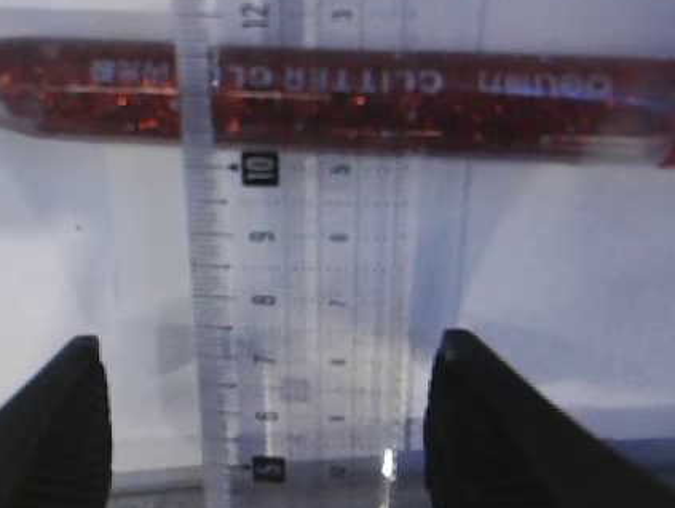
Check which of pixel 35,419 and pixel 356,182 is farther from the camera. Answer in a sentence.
From the camera's viewpoint, the farther of pixel 35,419 and pixel 356,182 is pixel 356,182.
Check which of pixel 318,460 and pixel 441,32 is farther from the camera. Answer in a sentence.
From the camera's viewpoint, the farther of pixel 318,460 and pixel 441,32 is pixel 318,460.
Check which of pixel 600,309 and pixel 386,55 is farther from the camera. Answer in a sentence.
From the camera's viewpoint, the farther of pixel 600,309 and pixel 386,55 is pixel 600,309.
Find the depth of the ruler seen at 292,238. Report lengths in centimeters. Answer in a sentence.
The estimated depth of the ruler seen at 292,238 from the camera is 11.8 centimetres.
